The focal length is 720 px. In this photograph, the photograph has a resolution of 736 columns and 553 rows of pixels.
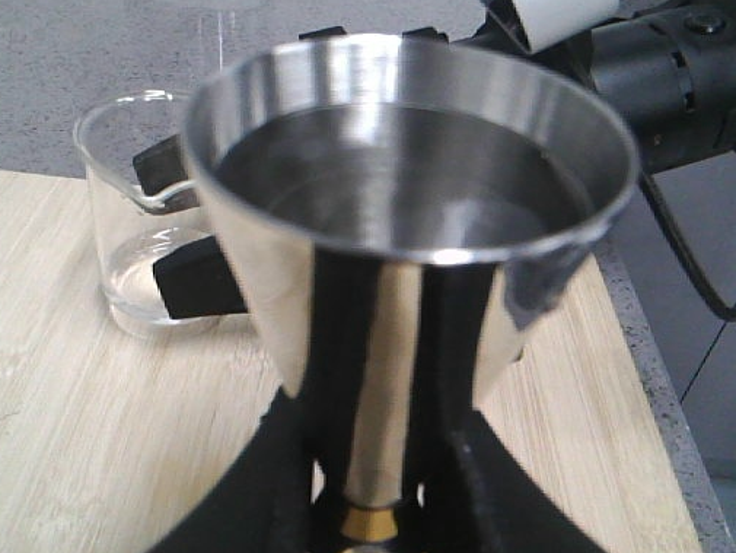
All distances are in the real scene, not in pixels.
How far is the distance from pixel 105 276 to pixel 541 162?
18.8 cm

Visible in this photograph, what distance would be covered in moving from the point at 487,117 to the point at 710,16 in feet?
0.579

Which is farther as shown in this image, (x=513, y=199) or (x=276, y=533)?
(x=513, y=199)

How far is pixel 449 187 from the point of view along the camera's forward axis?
107mm

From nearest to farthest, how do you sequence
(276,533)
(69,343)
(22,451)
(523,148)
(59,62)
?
(276,533)
(523,148)
(22,451)
(69,343)
(59,62)

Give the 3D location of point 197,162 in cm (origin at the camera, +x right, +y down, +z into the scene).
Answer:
(-2.0, -1.3, 8.4)

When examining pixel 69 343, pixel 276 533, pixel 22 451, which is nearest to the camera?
pixel 276 533

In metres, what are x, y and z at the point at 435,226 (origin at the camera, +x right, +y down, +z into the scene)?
(0.010, -0.007, 0.107)

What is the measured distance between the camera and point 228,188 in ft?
0.309

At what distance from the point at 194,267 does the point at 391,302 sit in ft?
0.490

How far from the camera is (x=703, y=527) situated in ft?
0.724

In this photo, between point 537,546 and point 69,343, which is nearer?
point 537,546

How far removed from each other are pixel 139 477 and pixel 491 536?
148 millimetres

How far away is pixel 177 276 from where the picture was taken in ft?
0.700

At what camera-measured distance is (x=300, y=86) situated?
103 mm

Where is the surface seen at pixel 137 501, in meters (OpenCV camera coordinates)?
(-0.060, 0.059, 0.195)

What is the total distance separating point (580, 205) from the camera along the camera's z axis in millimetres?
96

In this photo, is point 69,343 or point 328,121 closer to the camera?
point 328,121

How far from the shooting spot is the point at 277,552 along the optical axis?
72mm

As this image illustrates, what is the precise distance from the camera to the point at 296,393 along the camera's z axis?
0.307 ft

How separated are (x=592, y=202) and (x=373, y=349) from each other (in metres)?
0.037

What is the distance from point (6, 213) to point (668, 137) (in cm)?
24.3

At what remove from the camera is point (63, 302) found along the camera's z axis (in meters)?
0.245
